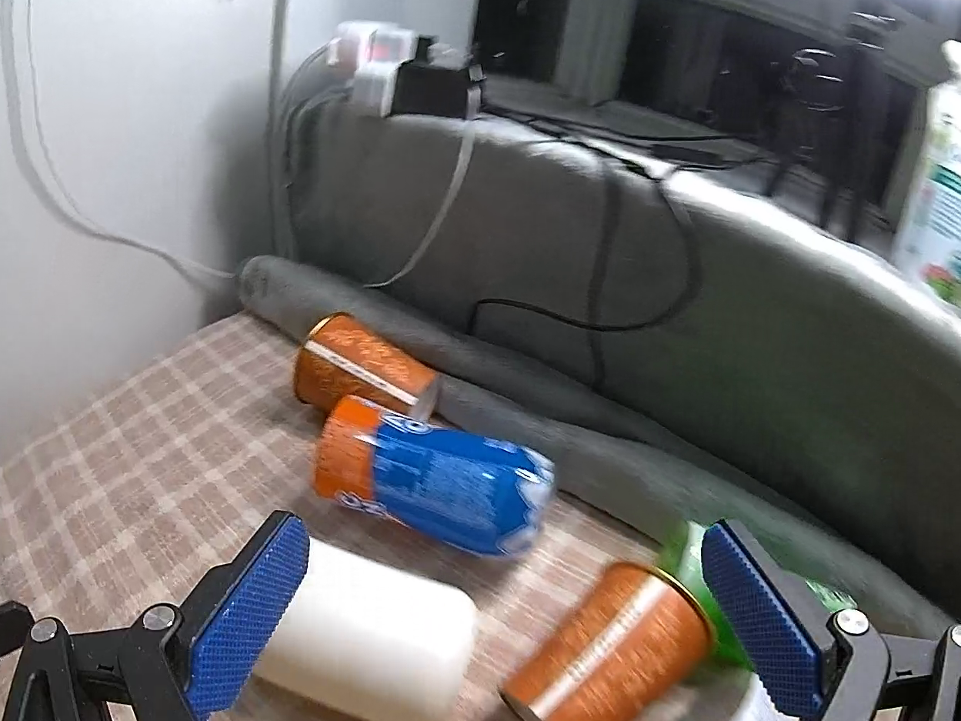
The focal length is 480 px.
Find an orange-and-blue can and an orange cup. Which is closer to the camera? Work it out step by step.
Orange-and-blue can: pixel (430, 482), depth: about 23.0 cm
Orange cup: pixel (607, 659), depth: about 16.5 cm
Depths: 16.5 < 23.0
Closer to the camera: orange cup
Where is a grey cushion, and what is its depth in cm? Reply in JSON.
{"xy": [768, 328], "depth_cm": 23.1}
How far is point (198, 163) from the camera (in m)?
0.34
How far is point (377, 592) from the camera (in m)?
0.17
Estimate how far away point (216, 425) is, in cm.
29.9
